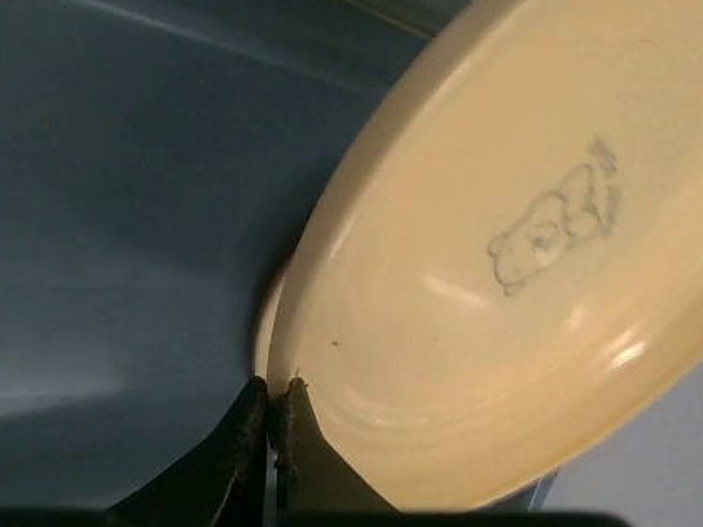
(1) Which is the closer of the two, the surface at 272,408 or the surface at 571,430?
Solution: Of the surface at 272,408 and the surface at 571,430, the shallower in depth is the surface at 272,408.
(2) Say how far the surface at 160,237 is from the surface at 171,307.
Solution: distance from the surface at 160,237 to the surface at 171,307 is roughly 48 millimetres
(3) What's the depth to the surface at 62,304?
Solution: The distance from the camera to the surface at 62,304 is 361 millimetres.
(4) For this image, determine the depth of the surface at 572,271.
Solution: The surface at 572,271 lies at roughly 206 millimetres from the camera.
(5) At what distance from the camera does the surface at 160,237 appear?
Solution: The range from the camera to the surface at 160,237 is 387 millimetres.
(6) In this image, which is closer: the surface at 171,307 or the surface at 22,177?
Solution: In this photo, of the surface at 171,307 and the surface at 22,177, the one closer to the camera is the surface at 22,177.
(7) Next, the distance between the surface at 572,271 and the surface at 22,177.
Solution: distance from the surface at 572,271 to the surface at 22,177 is roughly 267 millimetres
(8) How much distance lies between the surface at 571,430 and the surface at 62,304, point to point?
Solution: The distance separating the surface at 571,430 and the surface at 62,304 is roughly 275 millimetres.
